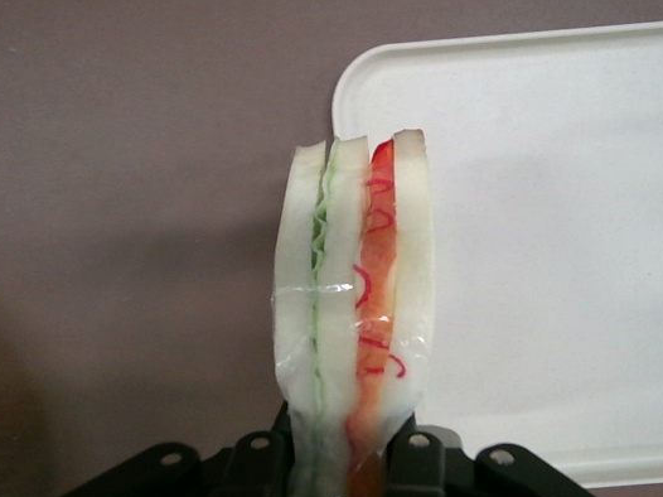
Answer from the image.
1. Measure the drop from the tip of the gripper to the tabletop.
129 mm.
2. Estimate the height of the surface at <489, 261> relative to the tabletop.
0 mm.
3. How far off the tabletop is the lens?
281 mm.
